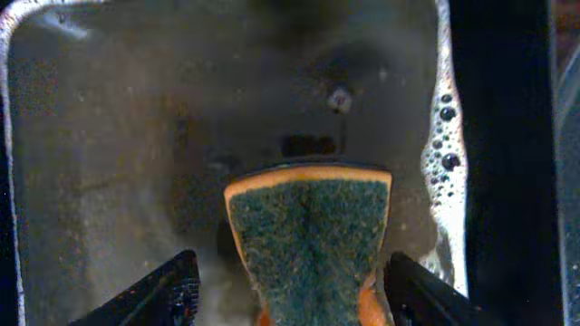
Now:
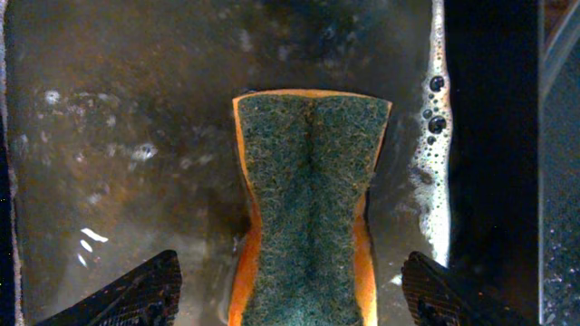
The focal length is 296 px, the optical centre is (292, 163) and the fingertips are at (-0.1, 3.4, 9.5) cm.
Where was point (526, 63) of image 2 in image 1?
[541, 88]
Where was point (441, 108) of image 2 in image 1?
[454, 144]
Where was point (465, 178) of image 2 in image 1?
[485, 220]
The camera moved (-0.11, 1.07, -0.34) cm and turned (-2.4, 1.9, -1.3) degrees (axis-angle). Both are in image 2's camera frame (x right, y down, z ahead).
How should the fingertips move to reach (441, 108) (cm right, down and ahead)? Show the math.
Match in image 1: (454, 144)
Lens distortion: small
Corrected for the turn = (454, 144) rotated by (2.4, -1.9, 1.3) degrees = (442, 135)
Shift in y = 135 − 108 = 27 px
Pixels from centre = 135 − 163 = -28 px
Depth = (focal length × move down − pixels from centre × move ahead) / shift = (296 × 1.07 − (-28) × (-0.34)) / 27 = (316.72 − 9.52) / 27 = 307.2 / 27 = 11.4 cm
Right of the camera = (x − centre x) × depth / focal length = (441 − 292) × 11.4 / 296 = 5.7 cm
Down from the camera = (y − centre y) × depth / focal length = (108 − 163) × 11.4 / 296 = -2.1 cm
Offset = (right, down, depth) − fingertips = (5.7, -2.1, 11.4) − (-0.1, 3.4, 9.5) = (5.8, -5.5, 1.9) cm
Would closing now pinch that exact spot? no
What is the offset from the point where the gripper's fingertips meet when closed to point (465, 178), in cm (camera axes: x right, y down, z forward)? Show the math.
Match in image 1: (485, 220)
Lens distortion: small
Corrected for the turn = (485, 220) rotated by (2.4, -1.9, 1.3) degrees = (469, 210)
Shift in y = 210 − 178 = 32 px
Pixels from centre = 210 − 163 = 47 px
Depth = (focal length × move down − pixels from centre × move ahead) / shift = (296 × 1.07 − 47 × (-0.34)) / 32 = (316.72 − (-15.98)) / 32 = 332.7 / 32 = 10.4 cm
Right of the camera = (x − centre x) × depth / focal length = (465 − 292) × 10.4 / 296 = 6.1 cm
Down from the camera = (y − centre y) × depth / focal length = (178 − 163) × 10.4 / 296 = 0.5 cm
Offset = (right, down, depth) − fingertips = (6.1, 0.5, 10.4) − (-0.1, 3.4, 9.5) = (6.2, -2.9, 0.9) cm
Would closing now pinch that exact spot? no
